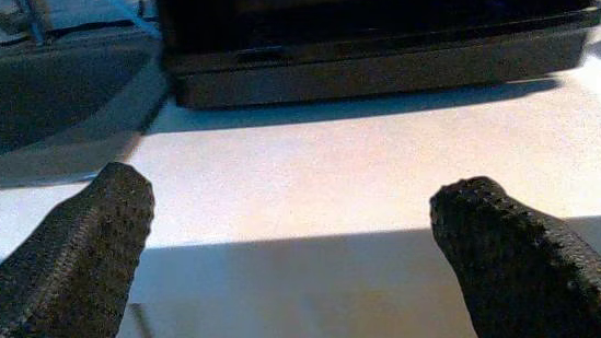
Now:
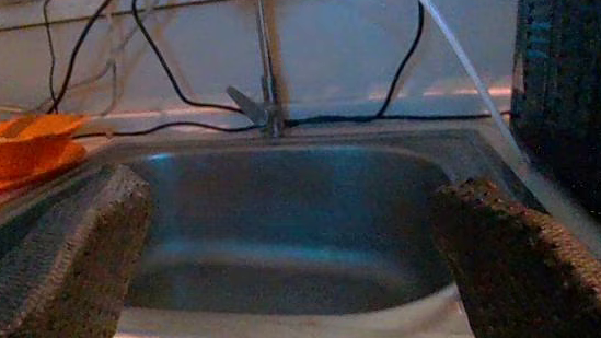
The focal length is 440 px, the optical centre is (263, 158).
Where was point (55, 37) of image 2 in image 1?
out of view
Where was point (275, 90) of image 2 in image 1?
[29, 1]
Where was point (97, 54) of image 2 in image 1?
out of view
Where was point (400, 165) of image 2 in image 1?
[136, 61]
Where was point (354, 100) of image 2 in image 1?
[114, 6]
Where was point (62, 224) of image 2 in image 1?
on the gripper
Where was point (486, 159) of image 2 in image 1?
hidden
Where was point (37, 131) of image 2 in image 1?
out of view
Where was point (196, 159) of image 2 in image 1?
out of view
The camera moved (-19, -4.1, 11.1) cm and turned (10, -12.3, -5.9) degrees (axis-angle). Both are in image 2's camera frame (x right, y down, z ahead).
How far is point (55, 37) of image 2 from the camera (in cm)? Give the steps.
In image 1: out of view, so can't triangulate
Depth ≈ 70.9 cm
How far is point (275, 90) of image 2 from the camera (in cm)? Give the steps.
In image 1: (29, 1)
Lens distortion: small
Corrected for the turn = (29, 1) rotated by (-10, 12.3, 5.9) degrees = (158, 76)
Shift in x = 158 - 275 = -117 px
Pixels from centre = 158 - 263 = -105 px
Depth = (focal length · move right - pixels from centre · move ahead) / shift = (440 · (-19) - (-105) · 11.1) / (-117) = (-8360 - (-1165.5)) / (-117) = -7194.5 / (-117) = 61.5 cm
